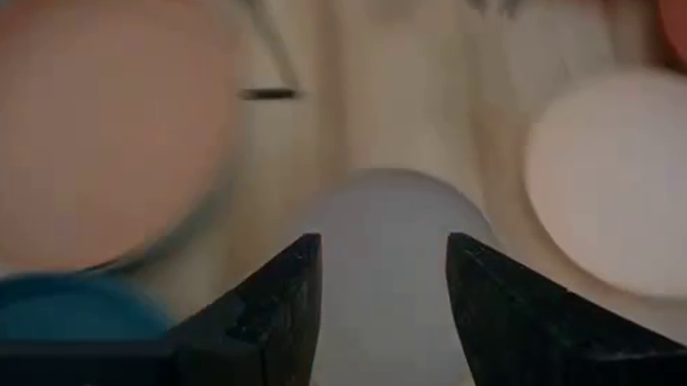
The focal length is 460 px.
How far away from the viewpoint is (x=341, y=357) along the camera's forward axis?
1.174 ft

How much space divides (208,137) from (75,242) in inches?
3.84

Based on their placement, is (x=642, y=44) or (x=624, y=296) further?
(x=642, y=44)

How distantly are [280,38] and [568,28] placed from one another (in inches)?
11.17

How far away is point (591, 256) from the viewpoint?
1.182 ft

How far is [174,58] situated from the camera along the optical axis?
11.23 inches

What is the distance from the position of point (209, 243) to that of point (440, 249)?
19.7 cm

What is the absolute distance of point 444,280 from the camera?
367mm

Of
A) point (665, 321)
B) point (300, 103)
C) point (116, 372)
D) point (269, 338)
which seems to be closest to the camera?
point (116, 372)

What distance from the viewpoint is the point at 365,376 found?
1.154 ft

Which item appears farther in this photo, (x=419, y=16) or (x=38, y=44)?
(x=419, y=16)

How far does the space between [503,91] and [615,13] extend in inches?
5.59

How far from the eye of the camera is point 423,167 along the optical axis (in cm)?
40.2

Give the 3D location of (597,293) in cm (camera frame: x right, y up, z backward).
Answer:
(19.8, -7.8, -35.3)

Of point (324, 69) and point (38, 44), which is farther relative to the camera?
point (324, 69)

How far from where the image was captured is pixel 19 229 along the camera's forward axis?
0.27 metres

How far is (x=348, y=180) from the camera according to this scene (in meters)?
0.40

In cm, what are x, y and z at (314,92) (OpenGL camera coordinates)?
(-2.8, 9.8, -44.4)

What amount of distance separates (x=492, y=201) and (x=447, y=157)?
0.05 m

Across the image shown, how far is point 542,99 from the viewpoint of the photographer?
0.41 metres

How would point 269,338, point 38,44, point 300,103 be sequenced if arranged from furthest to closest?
point 300,103 → point 38,44 → point 269,338

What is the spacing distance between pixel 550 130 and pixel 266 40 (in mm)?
292

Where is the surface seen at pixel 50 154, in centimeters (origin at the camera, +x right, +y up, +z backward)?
(-18.4, 2.4, -28.7)
